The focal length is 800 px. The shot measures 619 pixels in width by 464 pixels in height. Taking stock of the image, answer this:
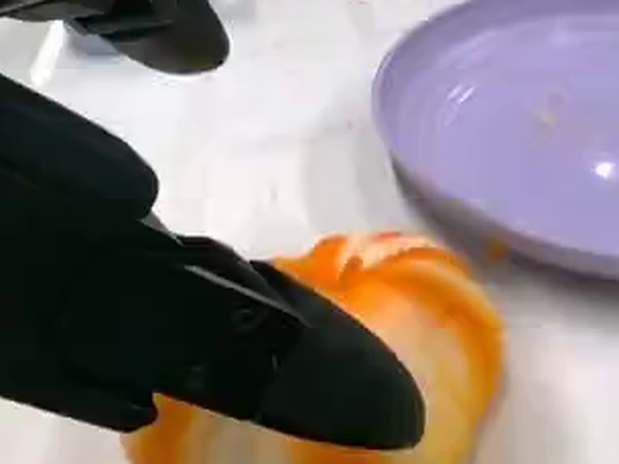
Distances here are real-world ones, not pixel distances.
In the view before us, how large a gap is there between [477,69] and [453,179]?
7.7 centimetres

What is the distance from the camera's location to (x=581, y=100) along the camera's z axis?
0.34 metres

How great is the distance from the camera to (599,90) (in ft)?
1.12

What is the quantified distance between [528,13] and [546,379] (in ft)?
0.66

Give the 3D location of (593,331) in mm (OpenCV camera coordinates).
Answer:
(88, 30, 253)

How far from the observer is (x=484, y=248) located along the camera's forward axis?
0.947ft

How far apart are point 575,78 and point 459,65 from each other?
0.05m

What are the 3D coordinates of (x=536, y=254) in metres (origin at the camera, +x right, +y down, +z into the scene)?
(0.073, 0.007, 0.263)

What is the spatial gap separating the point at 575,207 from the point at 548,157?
0.101 feet

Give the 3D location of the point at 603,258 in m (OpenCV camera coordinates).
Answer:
(0.089, 0.008, 0.246)

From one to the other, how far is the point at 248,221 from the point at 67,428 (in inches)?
4.12

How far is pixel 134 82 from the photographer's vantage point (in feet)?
1.36

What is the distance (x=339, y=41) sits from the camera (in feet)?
1.39

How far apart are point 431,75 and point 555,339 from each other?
5.78 inches

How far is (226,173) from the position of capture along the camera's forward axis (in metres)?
0.34

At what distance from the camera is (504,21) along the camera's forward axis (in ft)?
1.23

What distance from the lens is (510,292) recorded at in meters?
0.27

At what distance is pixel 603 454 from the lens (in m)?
0.22
